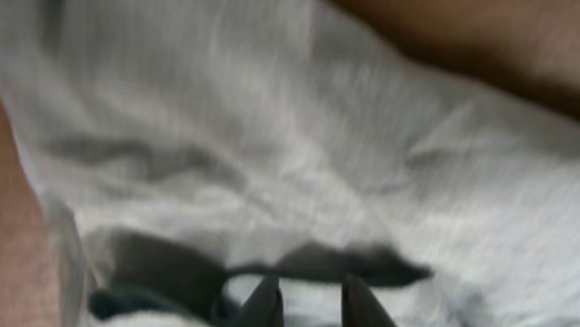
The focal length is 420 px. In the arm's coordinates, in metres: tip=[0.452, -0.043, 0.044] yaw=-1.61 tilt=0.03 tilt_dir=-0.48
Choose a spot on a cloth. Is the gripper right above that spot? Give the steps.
Cloth: at (542, 237)
Where the gripper would land: (312, 216)
Offset right in the image ≈ 0.066 m
Offset up in the image ≈ 0.000 m
Image right, in the arm's axes = (cos(yaw), sin(yaw)) = (cos(-1.61), sin(-1.61)) = (-0.039, -0.999)
Image up, in the arm's axes = (-sin(yaw), cos(yaw)) = (0.999, -0.039)
Move = offset right * image right + offset up * image up = 0.066 * (-0.039, -0.999) + 0.000 * (0.999, -0.039) = (-0.003, -0.066) m
Target = tip + move = (0.452, -0.043) + (-0.003, -0.066) = (0.449, -0.109) m
Length of the move = sqrt((-0.003)^2 + (-0.066)^2) = 0.066 m
Lined up (within 0.02 m)? 0.066 >= 0.02, so no
